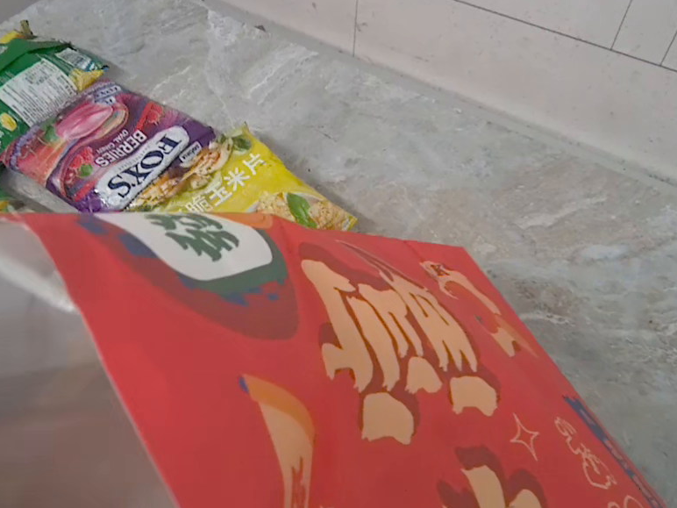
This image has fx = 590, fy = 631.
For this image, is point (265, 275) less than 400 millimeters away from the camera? Yes
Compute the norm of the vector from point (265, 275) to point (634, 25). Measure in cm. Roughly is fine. 44 centimeters
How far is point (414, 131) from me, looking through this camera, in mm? 557 millimeters
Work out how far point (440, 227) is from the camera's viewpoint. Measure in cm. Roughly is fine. 49 centimeters
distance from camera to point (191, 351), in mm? 113 millimeters
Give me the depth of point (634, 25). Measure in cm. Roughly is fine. 49 centimeters
